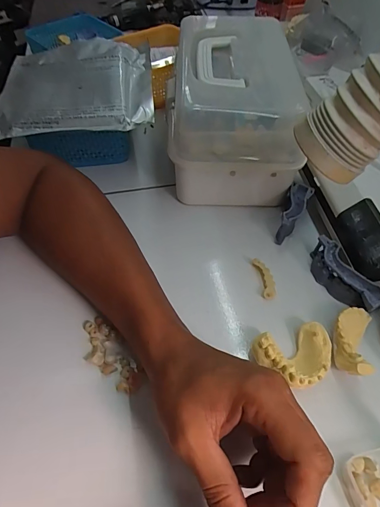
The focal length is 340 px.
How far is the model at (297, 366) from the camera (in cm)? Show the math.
Edge pixels: (251, 353), (332, 353)
Actual size ≈ 7.2 cm
Apparent size = 332 − 251 = 81 px
Distance from the camera = focal length × actual size ÷ apparent size = 340 × 7.2 ÷ 81 = 30.2 cm
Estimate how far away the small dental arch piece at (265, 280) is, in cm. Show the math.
Edge pixels: (256, 258), (269, 299)
Actual size ≈ 4.7 cm
Apparent size = √((269 − 256)² + (299 − 258)²) = 43 px
Distance from the camera = focal length × actual size ÷ apparent size = 340 × 4.7 ÷ 43 = 37.2 cm
